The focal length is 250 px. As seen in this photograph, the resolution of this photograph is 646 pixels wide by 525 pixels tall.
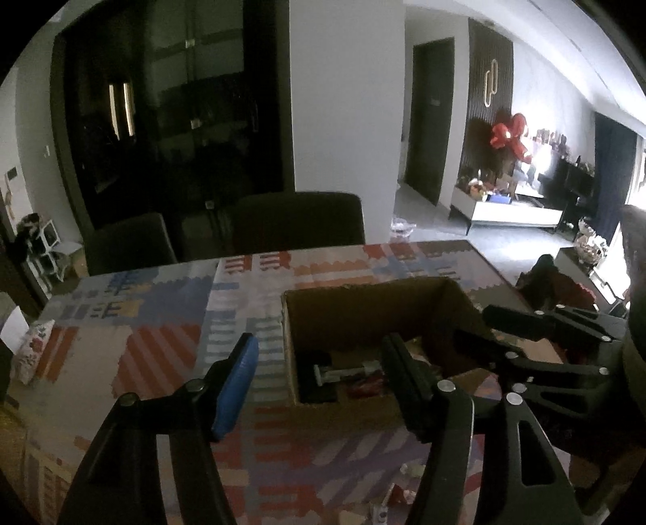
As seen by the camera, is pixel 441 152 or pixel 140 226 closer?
pixel 140 226

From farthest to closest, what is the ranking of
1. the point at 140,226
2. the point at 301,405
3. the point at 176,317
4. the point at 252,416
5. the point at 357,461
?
the point at 140,226
the point at 176,317
the point at 252,416
the point at 357,461
the point at 301,405

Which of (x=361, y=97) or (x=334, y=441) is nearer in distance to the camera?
(x=334, y=441)

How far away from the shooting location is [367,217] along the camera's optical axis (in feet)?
4.883

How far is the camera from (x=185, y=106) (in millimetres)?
960

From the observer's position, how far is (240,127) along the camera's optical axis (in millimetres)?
1104

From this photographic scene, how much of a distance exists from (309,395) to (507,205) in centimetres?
268.6

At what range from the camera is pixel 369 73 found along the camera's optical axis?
93.1 cm

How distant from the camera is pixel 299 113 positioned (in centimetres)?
103.3

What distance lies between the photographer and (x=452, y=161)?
217.4 cm

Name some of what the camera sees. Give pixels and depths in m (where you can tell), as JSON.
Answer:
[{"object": "open cardboard box", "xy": [363, 311], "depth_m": 0.328}, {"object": "small packet", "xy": [30, 355]}, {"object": "patchwork tablecloth", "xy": [162, 323], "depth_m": 0.440}]

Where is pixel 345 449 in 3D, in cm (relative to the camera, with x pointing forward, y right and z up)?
(27.3, 3.3, -23.4)

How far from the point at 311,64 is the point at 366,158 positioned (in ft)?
1.957

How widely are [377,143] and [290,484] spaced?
1418mm

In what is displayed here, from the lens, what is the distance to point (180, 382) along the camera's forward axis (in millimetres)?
342

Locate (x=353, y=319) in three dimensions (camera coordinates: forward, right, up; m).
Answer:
(0.333, 0.045, -0.061)

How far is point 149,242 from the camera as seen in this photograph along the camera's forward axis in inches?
25.01

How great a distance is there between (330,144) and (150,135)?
41.11 inches
